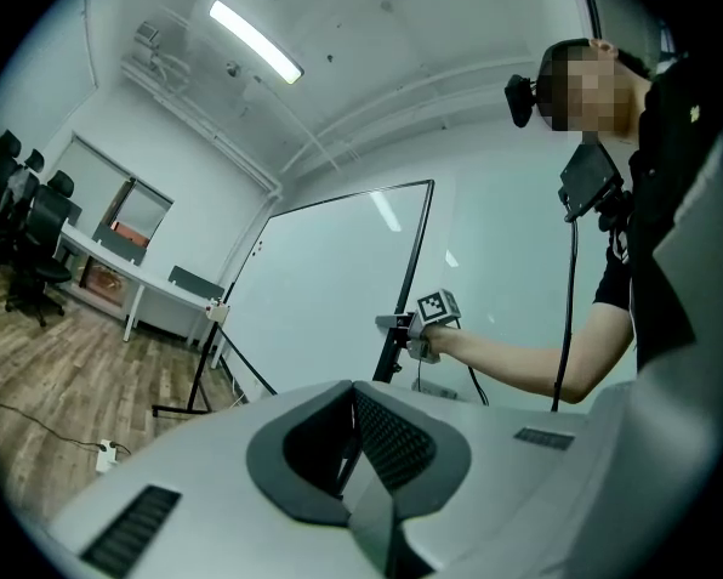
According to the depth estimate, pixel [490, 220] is 33.4 inches from the camera.
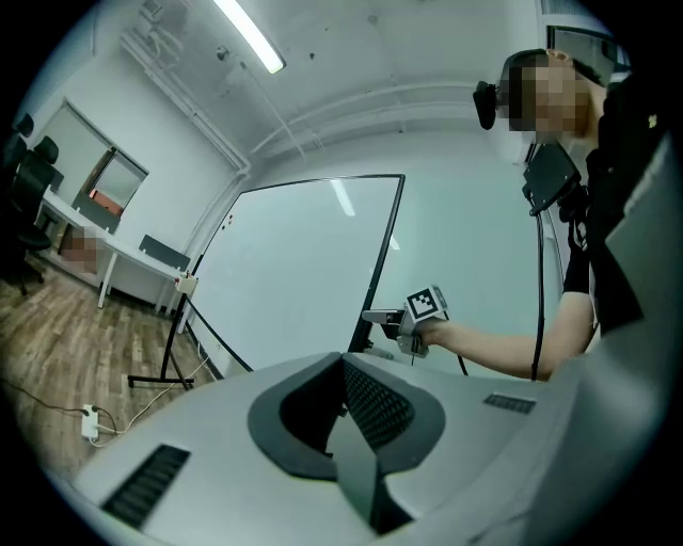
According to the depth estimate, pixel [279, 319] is 20.3 inches from the camera.
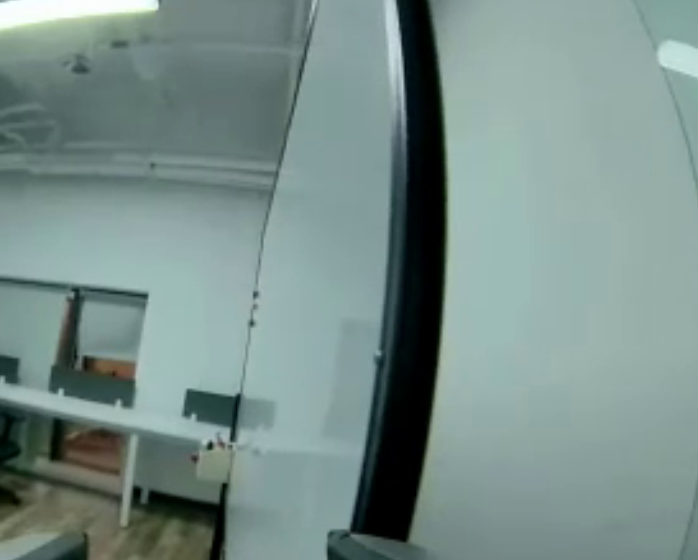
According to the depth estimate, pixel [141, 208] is 115.4 inches from the camera.
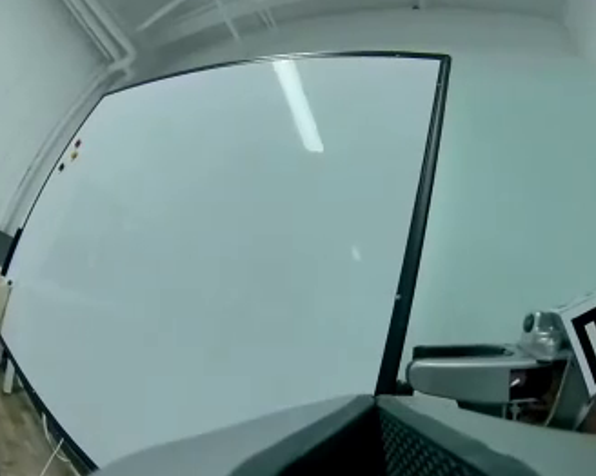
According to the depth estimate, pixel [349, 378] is 10.5 inches from the camera.
